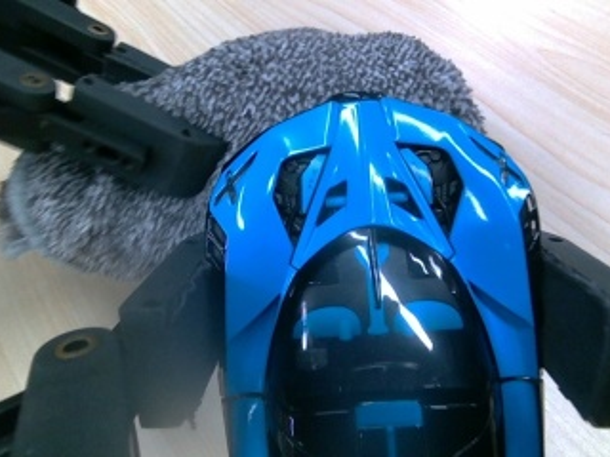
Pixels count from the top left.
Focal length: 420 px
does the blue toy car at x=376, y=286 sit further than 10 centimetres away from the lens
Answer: No
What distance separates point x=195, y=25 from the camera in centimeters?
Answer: 28.2
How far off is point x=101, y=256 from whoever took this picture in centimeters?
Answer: 12.8
